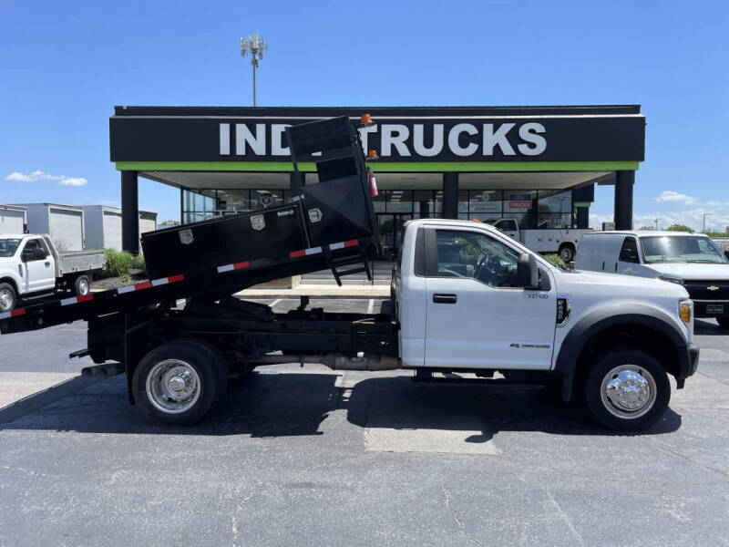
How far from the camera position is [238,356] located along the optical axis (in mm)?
5703

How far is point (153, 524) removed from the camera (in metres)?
3.53

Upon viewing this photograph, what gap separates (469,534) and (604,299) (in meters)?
2.70

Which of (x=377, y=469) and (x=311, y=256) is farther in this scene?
(x=311, y=256)

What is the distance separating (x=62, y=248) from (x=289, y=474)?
34.4 meters

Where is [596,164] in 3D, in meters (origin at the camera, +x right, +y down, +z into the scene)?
(8.61, -4.04, 20.39)

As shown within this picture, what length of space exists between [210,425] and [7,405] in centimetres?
252

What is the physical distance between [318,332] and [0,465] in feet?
9.56

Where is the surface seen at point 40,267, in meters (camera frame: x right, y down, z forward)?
(-8.78, -0.16, 14.89)

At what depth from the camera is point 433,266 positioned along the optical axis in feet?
17.3

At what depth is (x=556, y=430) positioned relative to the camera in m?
5.31

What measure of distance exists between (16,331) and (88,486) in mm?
2266

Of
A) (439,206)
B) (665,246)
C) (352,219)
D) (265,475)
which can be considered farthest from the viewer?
(439,206)

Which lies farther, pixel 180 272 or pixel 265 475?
pixel 180 272

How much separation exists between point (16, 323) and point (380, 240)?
3.75 metres

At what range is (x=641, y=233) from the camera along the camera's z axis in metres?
11.5

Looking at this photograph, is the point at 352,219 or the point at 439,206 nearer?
the point at 352,219

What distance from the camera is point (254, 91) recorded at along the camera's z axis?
46.8 m

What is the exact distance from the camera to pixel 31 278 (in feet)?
47.7

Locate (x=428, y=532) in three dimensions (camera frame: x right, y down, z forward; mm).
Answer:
(402, 1621, 3436)

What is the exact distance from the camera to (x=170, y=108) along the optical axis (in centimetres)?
2161

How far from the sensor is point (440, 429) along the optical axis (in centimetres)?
533

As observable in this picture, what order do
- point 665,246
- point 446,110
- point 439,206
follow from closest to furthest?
point 665,246, point 446,110, point 439,206
